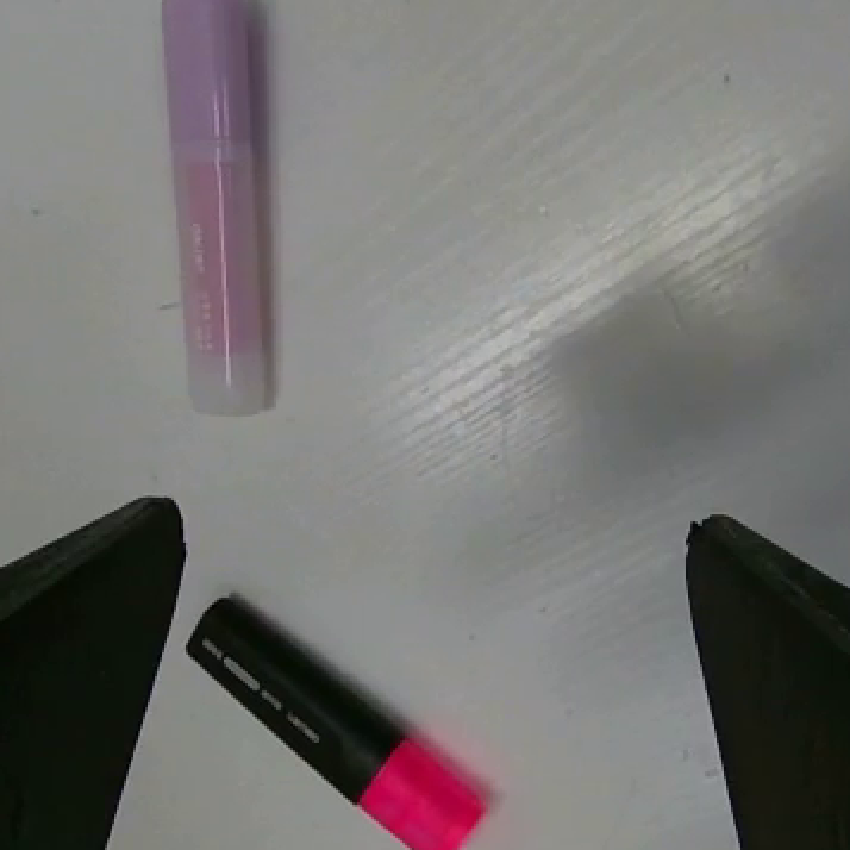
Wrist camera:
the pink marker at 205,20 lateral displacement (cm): left 6.4
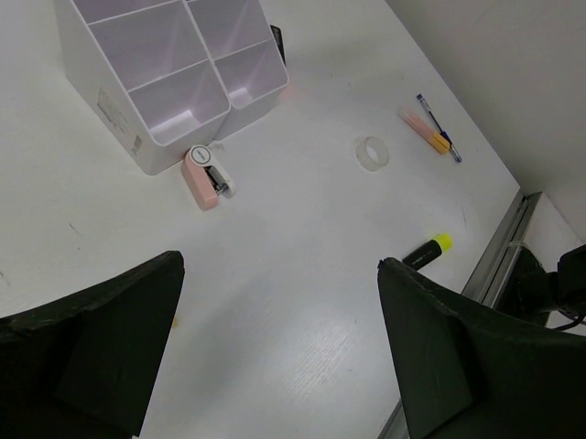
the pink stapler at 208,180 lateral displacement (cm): left 8.7
